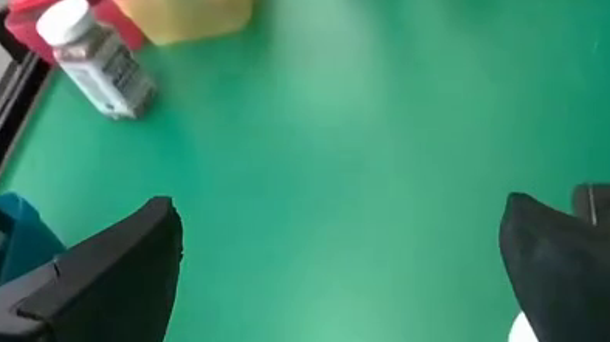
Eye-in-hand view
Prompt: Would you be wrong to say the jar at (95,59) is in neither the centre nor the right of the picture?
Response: no

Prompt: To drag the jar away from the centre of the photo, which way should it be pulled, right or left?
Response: left

